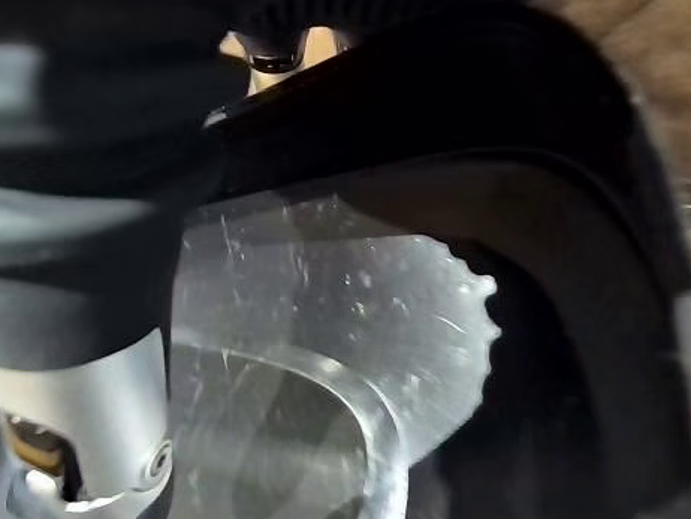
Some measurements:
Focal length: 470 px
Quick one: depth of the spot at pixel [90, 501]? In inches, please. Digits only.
2.6
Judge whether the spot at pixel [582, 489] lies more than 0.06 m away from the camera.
Yes
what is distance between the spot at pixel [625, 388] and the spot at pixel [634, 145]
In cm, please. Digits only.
3.3
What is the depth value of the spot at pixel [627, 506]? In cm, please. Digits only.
6.9
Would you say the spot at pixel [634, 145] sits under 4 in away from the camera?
Yes
